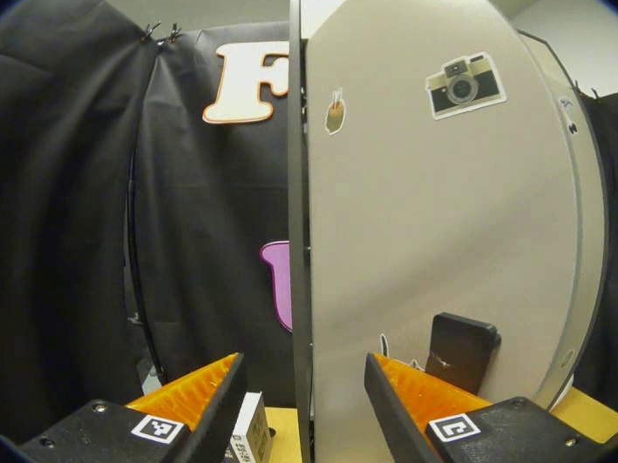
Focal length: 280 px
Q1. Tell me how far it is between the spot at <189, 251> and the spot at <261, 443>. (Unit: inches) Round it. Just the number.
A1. 21

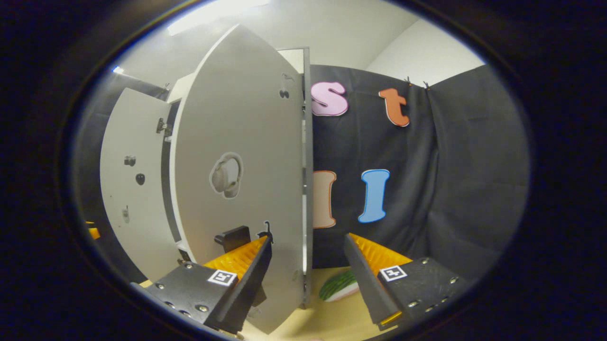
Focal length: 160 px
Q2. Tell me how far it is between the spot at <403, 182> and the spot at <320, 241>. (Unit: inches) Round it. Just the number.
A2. 23

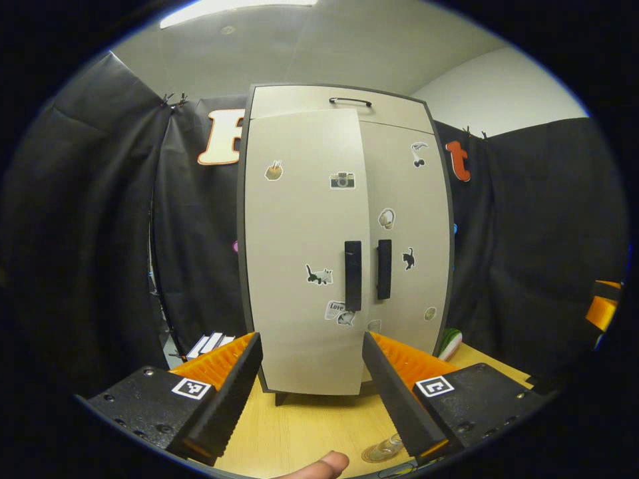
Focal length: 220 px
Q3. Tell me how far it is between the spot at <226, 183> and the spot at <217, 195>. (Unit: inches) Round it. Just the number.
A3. 2

